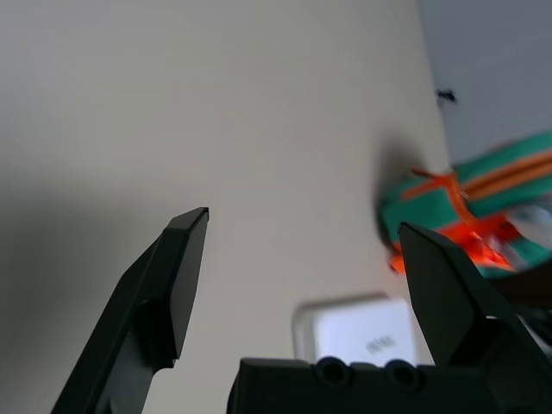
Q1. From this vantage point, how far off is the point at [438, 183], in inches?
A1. Roughly 15.2 inches

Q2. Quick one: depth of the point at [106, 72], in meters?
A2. Roughly 0.242 meters

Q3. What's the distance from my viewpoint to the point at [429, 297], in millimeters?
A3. Roughly 103 millimeters

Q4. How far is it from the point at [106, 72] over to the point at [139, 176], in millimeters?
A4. Roughly 79 millimeters

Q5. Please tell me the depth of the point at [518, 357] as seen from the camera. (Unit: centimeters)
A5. Roughly 7.2 centimeters

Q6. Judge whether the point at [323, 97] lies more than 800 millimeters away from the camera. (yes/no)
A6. No

